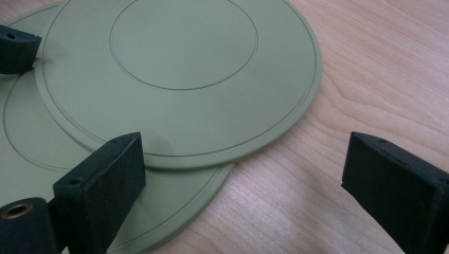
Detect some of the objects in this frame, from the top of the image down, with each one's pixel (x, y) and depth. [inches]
1. green round placemat: [203, 83]; 4.7 in
2. green round placemat: [36, 152]; 4.0 in

